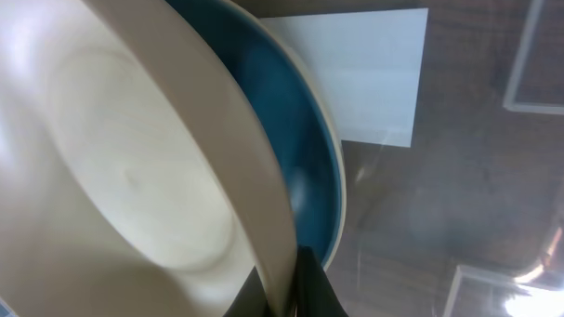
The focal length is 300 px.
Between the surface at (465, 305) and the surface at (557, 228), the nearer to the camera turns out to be the surface at (557, 228).
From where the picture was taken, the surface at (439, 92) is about 16.0 centimetres away.
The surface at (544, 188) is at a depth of 15.7 centimetres.
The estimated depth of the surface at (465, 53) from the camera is 14.8 centimetres.
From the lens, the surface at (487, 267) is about 18.6 centimetres away.
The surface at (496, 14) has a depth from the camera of 13.8 centimetres.
